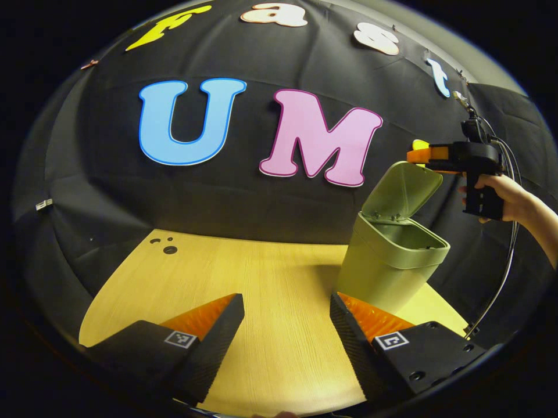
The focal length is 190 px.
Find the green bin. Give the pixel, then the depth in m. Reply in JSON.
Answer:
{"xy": [386, 273], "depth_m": 0.305}

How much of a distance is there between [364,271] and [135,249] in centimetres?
72.2

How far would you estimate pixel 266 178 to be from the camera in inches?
21.06

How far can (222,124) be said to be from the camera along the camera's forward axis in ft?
1.35

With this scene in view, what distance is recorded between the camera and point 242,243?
2.226ft

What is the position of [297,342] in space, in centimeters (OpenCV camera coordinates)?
(3.7, 33.4, 30.8)

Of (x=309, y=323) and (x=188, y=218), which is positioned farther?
(x=188, y=218)

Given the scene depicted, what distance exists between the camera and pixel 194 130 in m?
0.40

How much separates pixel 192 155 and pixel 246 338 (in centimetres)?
52.4

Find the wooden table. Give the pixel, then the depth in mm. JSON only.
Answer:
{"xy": [262, 279], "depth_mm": 511}

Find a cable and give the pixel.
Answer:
(503, 281)

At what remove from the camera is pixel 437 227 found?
69.6cm

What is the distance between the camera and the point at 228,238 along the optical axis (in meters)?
0.69

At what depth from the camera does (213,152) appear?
45.2 cm

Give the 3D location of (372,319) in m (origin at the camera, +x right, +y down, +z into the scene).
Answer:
(0.060, 0.081, 0.090)

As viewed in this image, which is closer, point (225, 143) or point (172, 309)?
point (172, 309)

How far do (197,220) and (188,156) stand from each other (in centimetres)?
25.8

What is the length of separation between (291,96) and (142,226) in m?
0.71

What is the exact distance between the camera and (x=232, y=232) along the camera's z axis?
0.63 m

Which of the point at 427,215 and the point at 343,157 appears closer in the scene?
the point at 343,157
